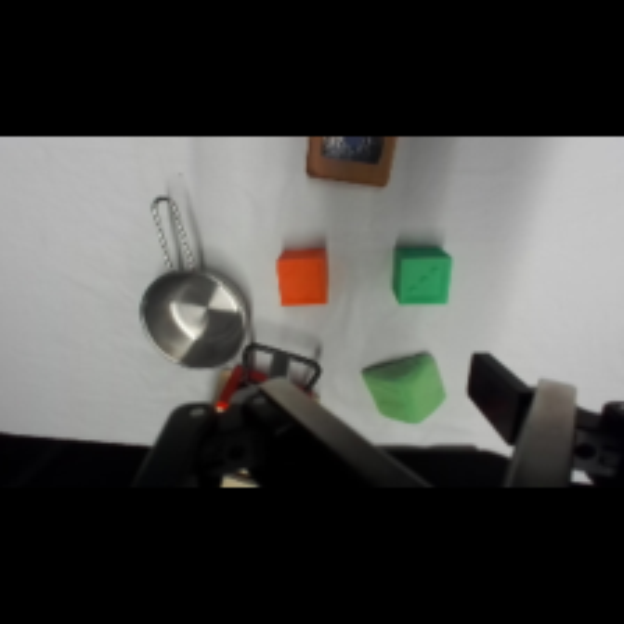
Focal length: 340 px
Prompt: Please tell me the depth of point (176,321) as seen from the camera. In inches, please. No need to be exact.
Response: 19 inches

Prompt: what is distance of point (591,377) to the camera
In inches, please. No need to be exact.
Response: 18 inches

Prompt: Camera distance of point (179,305), in inches? No need to be exact.
Response: 18 inches

Prompt: What's the distance from my viewpoint to point (146,190), in inches? No need to be exact.
Response: 16 inches

Prompt: Estimate the camera's range to point (12,190). In inches, please. No need to be exact.
Response: 17 inches

Prompt: At what distance from the camera does point (324,268) appear, in inches? No need to be exact.
Response: 15 inches

Prompt: So how far away from us is point (104,201) in this picture, in inches? No need to be exact.
Response: 17 inches

Prompt: Can you measure point (146,190) to point (176,321), in inches? No need to be exact.
Response: 7 inches

